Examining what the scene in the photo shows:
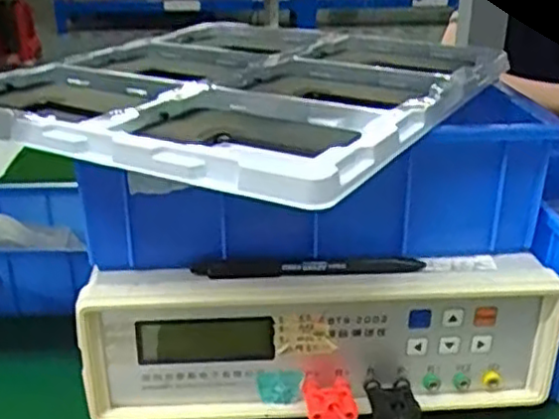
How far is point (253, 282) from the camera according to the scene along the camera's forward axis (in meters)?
0.42

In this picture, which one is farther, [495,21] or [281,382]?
[495,21]

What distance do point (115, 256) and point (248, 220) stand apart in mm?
87

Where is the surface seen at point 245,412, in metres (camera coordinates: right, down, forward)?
(-0.021, 0.128, 0.439)

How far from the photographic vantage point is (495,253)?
17.46 inches

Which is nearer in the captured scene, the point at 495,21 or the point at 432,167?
the point at 432,167

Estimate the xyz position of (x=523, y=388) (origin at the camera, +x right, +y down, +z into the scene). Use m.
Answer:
(0.155, 0.114, 0.449)

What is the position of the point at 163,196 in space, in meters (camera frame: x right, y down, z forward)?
(-0.070, -0.008, 0.419)

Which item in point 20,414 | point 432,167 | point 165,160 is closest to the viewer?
point 165,160

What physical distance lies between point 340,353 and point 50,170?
57.6 cm

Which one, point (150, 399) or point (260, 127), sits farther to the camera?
point (150, 399)

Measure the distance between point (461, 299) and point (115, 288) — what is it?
0.20 meters

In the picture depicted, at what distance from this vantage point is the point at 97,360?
418 mm

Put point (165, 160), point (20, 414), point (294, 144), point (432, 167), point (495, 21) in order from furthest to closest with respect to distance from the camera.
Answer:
point (495, 21) → point (20, 414) → point (432, 167) → point (294, 144) → point (165, 160)

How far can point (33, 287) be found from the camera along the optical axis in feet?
1.88

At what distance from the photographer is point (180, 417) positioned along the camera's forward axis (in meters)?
0.44

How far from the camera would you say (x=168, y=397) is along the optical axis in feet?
1.44

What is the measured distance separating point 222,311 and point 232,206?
0.06 metres

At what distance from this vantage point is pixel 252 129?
0.38 meters

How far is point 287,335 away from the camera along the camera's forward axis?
42.3 centimetres

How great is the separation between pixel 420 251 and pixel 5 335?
1.216 ft

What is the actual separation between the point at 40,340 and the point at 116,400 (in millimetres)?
213

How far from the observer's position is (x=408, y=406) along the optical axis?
41.7 centimetres
